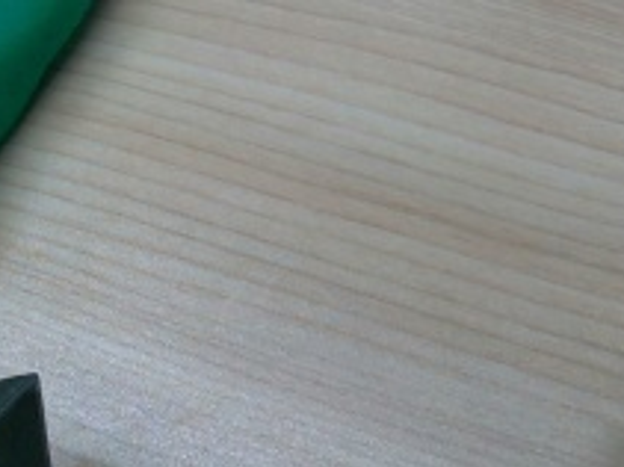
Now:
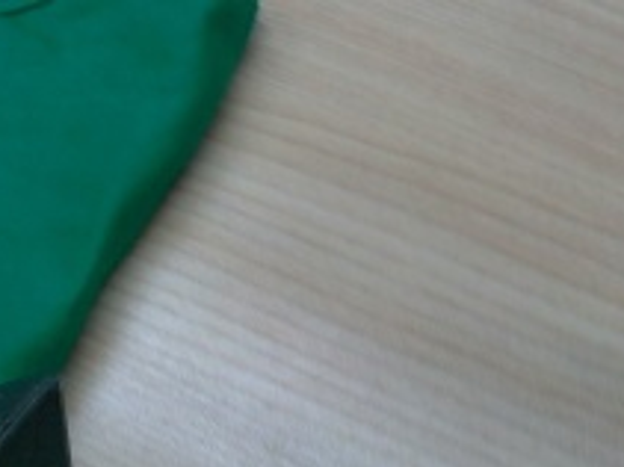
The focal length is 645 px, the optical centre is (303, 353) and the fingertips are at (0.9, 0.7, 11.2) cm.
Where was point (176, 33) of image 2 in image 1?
out of view
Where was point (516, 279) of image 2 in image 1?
[469, 129]
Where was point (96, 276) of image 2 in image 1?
out of view
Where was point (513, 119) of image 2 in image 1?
out of view
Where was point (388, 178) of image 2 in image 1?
[313, 41]
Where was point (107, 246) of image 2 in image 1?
out of view
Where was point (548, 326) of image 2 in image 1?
[512, 175]
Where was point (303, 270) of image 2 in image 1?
[217, 141]
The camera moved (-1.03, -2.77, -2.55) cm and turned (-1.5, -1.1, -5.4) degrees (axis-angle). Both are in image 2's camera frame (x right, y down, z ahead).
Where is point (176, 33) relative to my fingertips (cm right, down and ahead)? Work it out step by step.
In image 1: out of view, so can't triangulate
Depth by eye ≈ 18.2 cm
Right of the camera = (x - centre x) × depth / focal length = (176 - 303) × 18.2 / 645 = -3.6 cm
Down from the camera = (y - centre y) × depth / focal length = (33 - 353) × 18.2 / 645 = -9.0 cm
From the fingertips = (right, down, depth) - fingertips = (-3.6, -9.0, 18.2) - (0.9, 0.7, 11.2) = (-4.5, -9.7, 7.0) cm
If I closed now, would that point be between the fingertips? no
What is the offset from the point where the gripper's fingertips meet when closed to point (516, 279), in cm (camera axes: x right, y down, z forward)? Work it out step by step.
In image 1: (469, 129)
Lens distortion: small
Corrected for the turn = (469, 129) rotated by (1.5, 1.1, 5.4) degrees = (505, 126)
Disparity in y = 126 - 279 = -153 px
Pixels from centre = 126 - 353 = -227 px
Depth = (focal length × move down - pixels from centre × move ahead) / disparity = (645 × (-2.77) - (-227) × (-2.55)) / (-153) = (-1786.65 - 578.85) / (-153) = -2365.5 / (-153) = 15.5 cm
Right of the camera = (x - centre x) × depth / focal length = (516 - 303) × 15.5 / 645 = 5.1 cm
Down from the camera = (y - centre y) × depth / focal length = (279 - 353) × 15.5 / 645 = -1.8 cm
From the fingertips = (right, down, depth) - fingertips = (5.1, -1.8, 15.5) - (0.9, 0.7, 11.2) = (4.2, -2.5, 4.3) cm
If I closed now, would that point be between the fingertips? no
